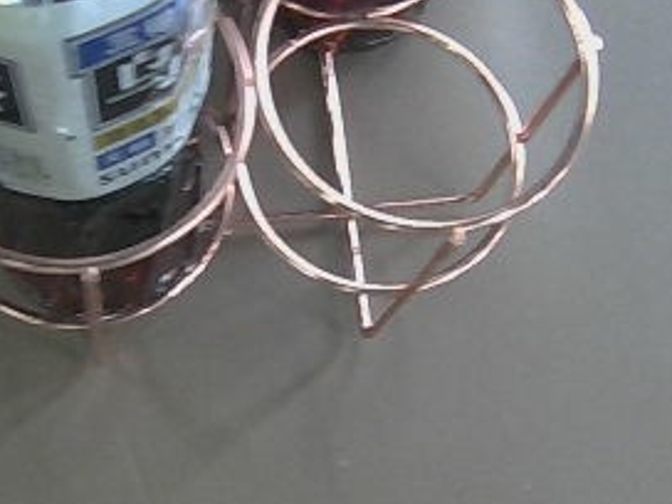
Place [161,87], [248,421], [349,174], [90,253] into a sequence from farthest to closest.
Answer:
1. [349,174]
2. [248,421]
3. [90,253]
4. [161,87]

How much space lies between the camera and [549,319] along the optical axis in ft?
1.30

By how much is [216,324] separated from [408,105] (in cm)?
10.7

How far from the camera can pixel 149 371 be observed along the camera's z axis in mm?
373

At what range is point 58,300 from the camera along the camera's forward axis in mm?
354

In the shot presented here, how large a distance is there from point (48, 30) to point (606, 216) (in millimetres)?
243

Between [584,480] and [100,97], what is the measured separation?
22.0 cm

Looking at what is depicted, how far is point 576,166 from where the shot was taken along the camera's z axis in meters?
0.41

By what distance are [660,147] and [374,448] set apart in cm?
15.2

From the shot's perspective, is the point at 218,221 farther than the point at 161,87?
Yes

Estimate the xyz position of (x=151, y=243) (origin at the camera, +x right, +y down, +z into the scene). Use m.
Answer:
(-0.051, -0.002, 0.317)

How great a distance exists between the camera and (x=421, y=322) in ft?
1.28

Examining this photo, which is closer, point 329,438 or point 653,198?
point 329,438

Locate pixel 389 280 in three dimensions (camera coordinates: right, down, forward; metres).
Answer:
(0.018, 0.010, 0.395)

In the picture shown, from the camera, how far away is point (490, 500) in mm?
376

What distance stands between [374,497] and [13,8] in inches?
8.35

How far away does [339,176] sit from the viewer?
0.40 meters

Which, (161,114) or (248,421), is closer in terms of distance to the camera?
(161,114)

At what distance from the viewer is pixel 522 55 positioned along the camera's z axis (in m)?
0.43

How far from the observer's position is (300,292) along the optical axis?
1.275 feet

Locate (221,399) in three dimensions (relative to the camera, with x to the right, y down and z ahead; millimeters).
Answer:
(-38, 48, 374)

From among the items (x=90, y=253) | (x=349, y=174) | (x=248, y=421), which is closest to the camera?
(x=90, y=253)

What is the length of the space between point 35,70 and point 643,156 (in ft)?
0.83
